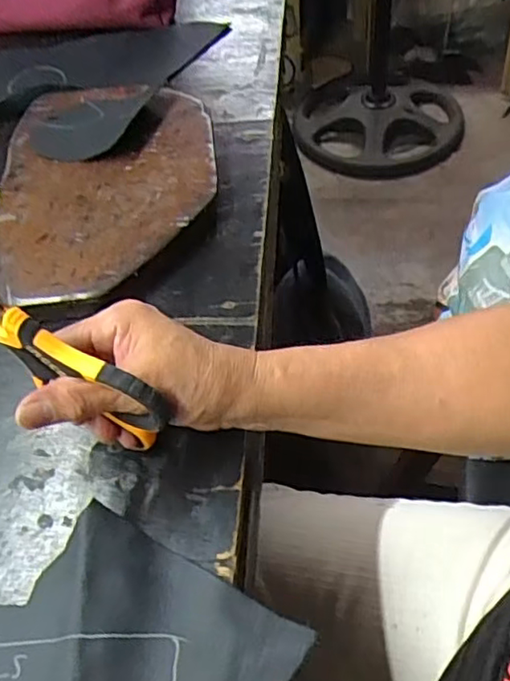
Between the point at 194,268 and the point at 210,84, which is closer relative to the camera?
the point at 194,268

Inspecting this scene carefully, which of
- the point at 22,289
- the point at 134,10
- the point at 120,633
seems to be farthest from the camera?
the point at 134,10

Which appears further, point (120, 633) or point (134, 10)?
point (134, 10)

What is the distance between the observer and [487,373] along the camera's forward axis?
330mm

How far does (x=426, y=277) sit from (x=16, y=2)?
97.5cm

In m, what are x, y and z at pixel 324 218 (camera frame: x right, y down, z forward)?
(0.176, -0.308, 1.626)

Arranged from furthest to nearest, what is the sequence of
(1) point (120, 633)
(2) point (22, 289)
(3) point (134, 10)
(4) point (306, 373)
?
1. (3) point (134, 10)
2. (2) point (22, 289)
3. (4) point (306, 373)
4. (1) point (120, 633)

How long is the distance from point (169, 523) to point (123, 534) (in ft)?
0.085

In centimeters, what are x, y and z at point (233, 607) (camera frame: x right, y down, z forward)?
(-1.1, 13.0, 30.4)

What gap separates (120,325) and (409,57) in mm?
1889

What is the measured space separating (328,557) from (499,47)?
6.156 ft

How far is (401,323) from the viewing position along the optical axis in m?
1.387

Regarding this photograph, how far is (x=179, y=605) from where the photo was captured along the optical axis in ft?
1.017

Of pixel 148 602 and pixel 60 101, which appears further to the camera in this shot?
pixel 60 101

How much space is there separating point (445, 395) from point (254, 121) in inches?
14.04

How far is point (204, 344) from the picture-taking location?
0.343 meters

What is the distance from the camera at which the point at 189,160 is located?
0.533m

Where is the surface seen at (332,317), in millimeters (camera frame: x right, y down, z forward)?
(124, -35, 1010)

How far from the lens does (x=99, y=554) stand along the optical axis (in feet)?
1.059

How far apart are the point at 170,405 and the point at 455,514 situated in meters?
0.266

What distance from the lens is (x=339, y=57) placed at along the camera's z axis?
1.973 metres

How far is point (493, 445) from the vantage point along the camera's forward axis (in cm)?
34.7

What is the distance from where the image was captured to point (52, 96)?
614 mm
